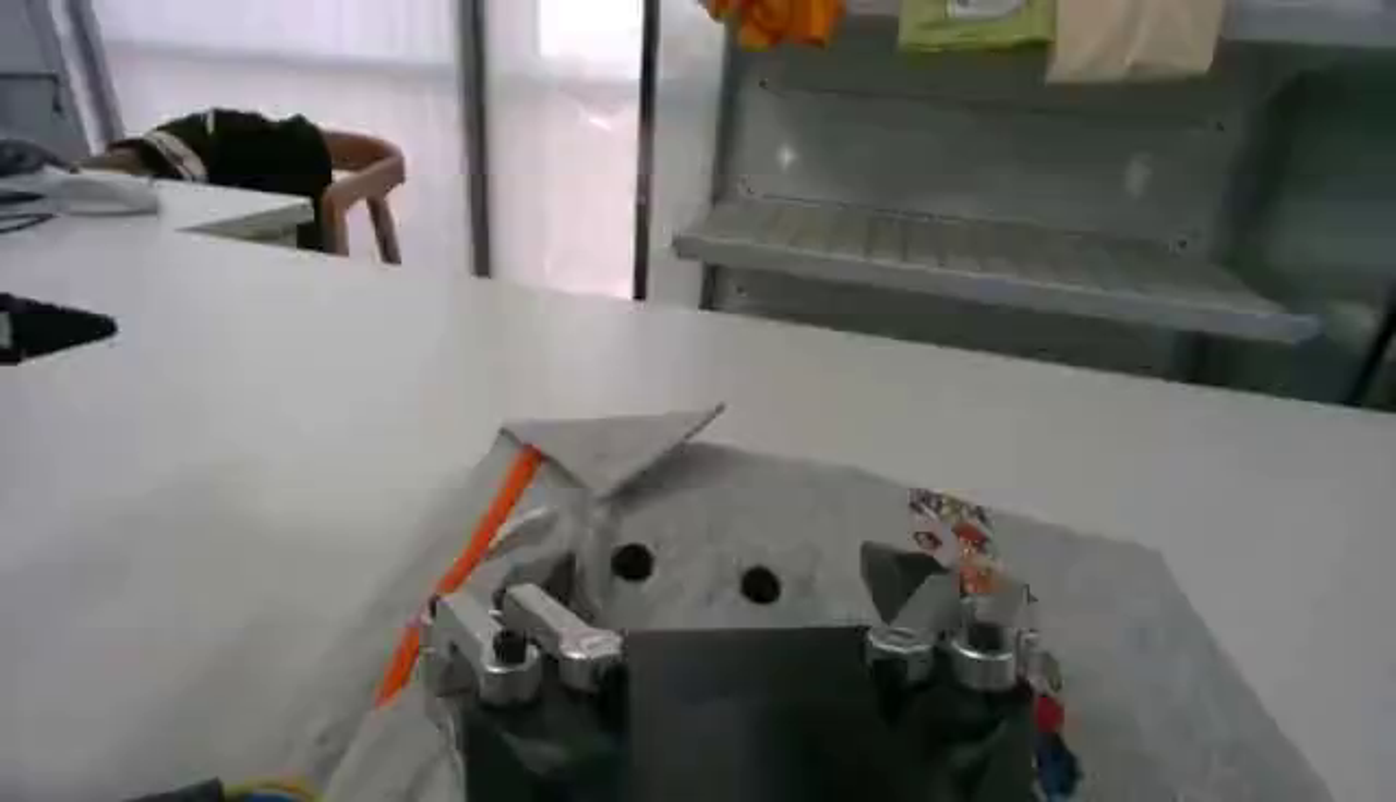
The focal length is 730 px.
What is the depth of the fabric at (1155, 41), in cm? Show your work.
Real size ≈ 18.3 cm
Opposite edges: (1056, 41), (1216, 41)
Apparent size = 1216 - 1056 = 160 px
Depth = focal length * real size / apparent size = 730 * 18.3 / 160 = 83.5 cm
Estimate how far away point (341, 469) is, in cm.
34.6
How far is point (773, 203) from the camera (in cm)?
139.6
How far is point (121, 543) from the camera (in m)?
0.28
